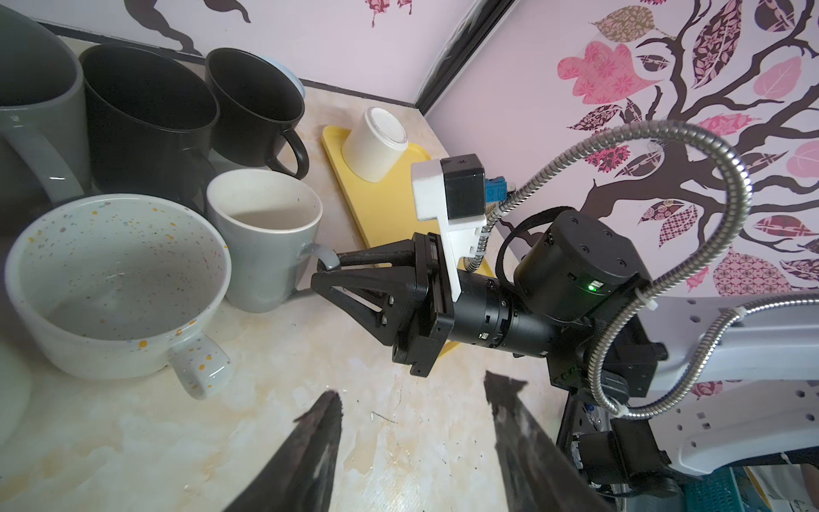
1. Swiping the mug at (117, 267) away from the gripper: left or right, from the camera's view?
left
2. If the gripper is at the image centre, which way, right or left, must it move in the image to reach the mug?
left
